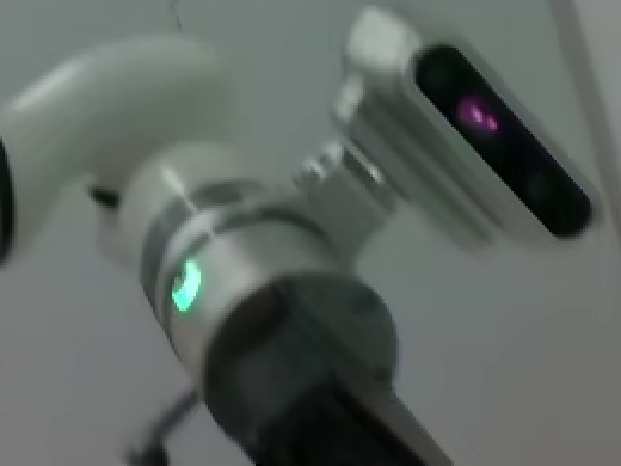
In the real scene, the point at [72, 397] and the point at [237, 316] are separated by 1.16 meters, point to point.
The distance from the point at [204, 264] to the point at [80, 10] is 1.06 meters.
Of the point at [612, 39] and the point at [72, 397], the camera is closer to the point at [612, 39].
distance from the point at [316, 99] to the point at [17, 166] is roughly 0.98 meters
